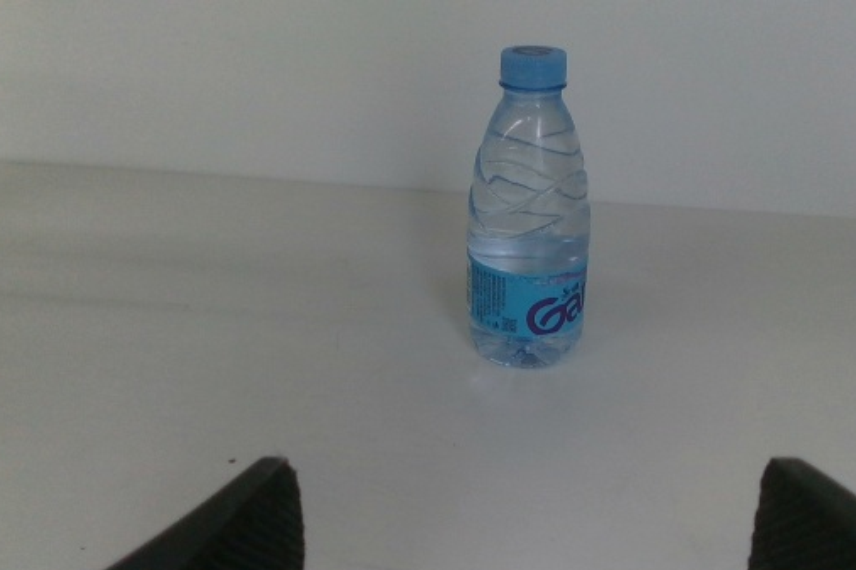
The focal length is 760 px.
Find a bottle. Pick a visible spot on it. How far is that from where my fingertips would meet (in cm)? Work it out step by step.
Where the fingertips would meet: pixel (535, 507), depth: about 11.9 cm
Bottle: pixel (528, 235), depth: about 38.2 cm
Ahead = object depth - fingertip depth = 38.2 - 11.9 = 26.3 cm
Right of the fingertips: about 1.1 cm
Down from the fingertips: about -6.5 cm
Distance = sqrt(ahead^2 + right^2 + down^2) = sqrt(26.3^2 + 1.1^2 + (-6.5)^2) = 27.1 cm
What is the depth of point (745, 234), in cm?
58.5
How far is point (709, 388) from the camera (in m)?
0.415
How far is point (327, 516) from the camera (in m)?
0.330
